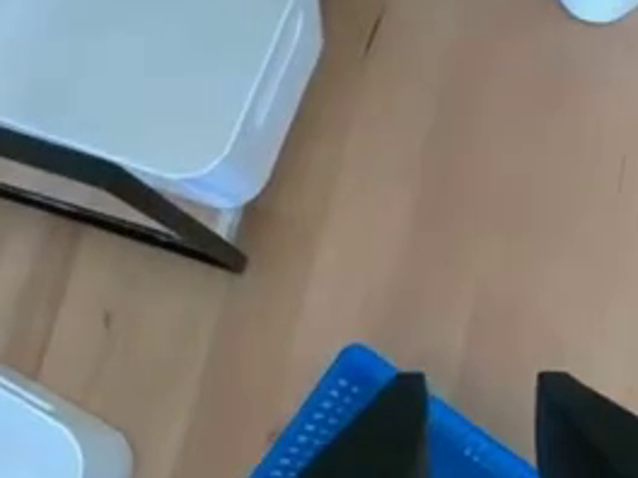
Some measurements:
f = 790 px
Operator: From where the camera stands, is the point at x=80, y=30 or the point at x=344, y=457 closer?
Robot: The point at x=344, y=457
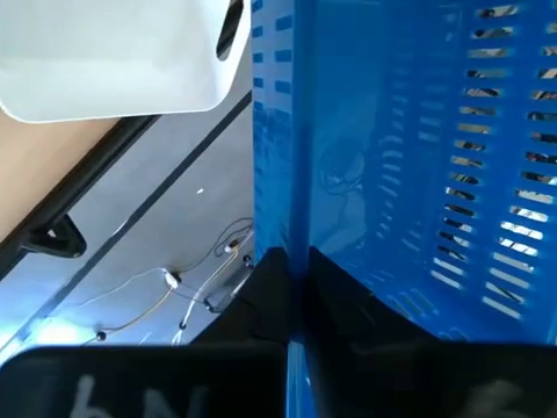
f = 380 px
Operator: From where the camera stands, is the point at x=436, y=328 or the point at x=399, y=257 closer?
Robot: The point at x=436, y=328
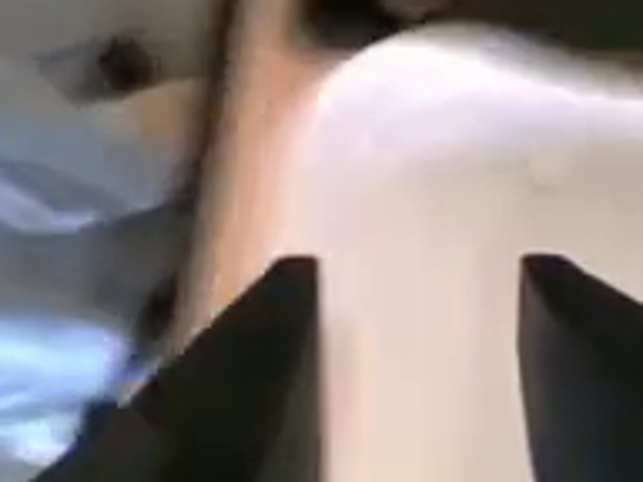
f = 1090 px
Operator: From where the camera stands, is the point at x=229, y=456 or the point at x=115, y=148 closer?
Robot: The point at x=229, y=456
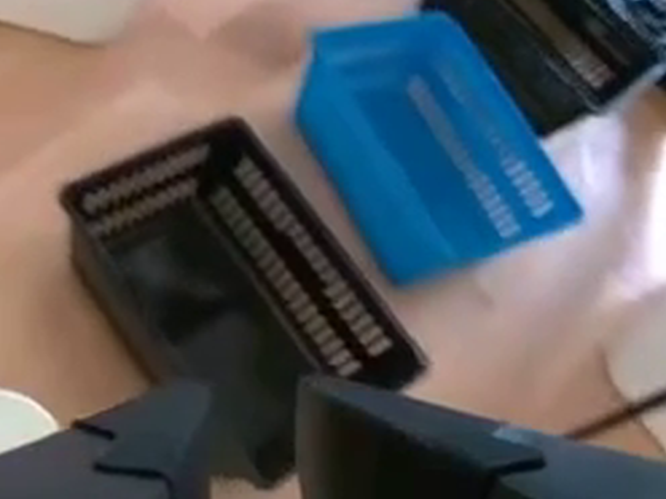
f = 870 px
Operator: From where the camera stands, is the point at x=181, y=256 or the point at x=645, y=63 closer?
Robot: The point at x=181, y=256
